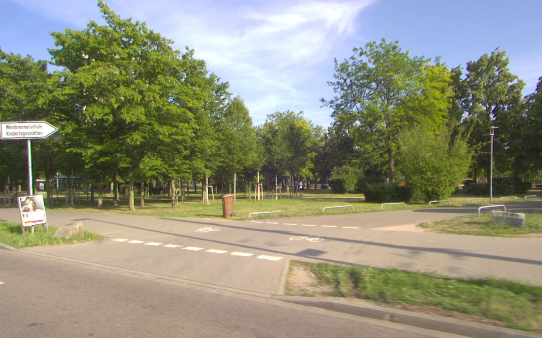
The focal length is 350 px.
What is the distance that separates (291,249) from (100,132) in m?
16.5

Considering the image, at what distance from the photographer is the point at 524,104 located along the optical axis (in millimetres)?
40822

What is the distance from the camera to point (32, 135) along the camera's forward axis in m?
10.6

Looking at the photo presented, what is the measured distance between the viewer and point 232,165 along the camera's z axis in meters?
25.9

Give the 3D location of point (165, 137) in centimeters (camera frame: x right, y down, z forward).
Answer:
(-487, -139, 1624)

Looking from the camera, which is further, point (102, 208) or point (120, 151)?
point (102, 208)

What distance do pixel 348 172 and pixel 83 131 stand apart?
32.0 m

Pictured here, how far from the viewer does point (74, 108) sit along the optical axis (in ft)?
58.2

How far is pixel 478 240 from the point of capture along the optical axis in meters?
7.97

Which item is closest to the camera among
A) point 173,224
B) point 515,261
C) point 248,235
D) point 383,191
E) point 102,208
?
point 515,261

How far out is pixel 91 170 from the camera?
61.3ft

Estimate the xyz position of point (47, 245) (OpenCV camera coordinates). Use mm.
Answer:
(-6033, 1980, 9324)

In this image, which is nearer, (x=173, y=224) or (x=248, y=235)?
(x=248, y=235)

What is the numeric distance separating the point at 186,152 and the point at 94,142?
191 inches

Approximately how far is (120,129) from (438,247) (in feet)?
57.3

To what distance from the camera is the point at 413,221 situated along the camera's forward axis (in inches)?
468

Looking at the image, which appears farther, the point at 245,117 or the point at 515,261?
the point at 245,117

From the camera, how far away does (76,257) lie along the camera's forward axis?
7.78 metres

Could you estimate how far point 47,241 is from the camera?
31.3ft

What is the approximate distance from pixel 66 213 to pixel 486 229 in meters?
17.7

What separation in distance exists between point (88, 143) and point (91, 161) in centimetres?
123

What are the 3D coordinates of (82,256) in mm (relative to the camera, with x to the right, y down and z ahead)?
(-4286, 1921, 7838)

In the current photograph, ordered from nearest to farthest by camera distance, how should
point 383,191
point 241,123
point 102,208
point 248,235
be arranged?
point 248,235, point 102,208, point 383,191, point 241,123
